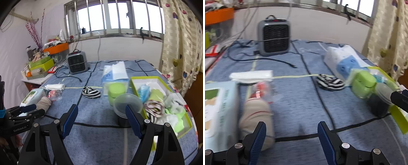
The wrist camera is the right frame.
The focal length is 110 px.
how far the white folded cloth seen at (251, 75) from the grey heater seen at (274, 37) 18.3 cm
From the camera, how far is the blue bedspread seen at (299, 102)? 22.5 cm
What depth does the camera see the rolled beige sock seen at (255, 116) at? 13.2 cm
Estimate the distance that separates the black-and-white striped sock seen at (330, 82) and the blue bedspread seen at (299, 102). 8.9 cm
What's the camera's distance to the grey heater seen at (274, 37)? 34.5 cm
